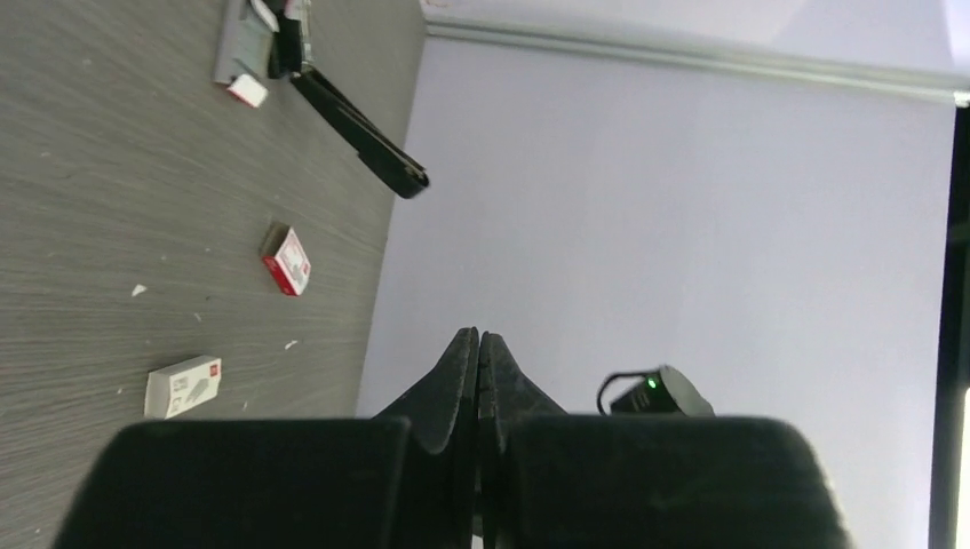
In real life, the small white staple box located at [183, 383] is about 5.4 centimetres long.
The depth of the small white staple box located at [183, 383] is 33.5 centimetres.
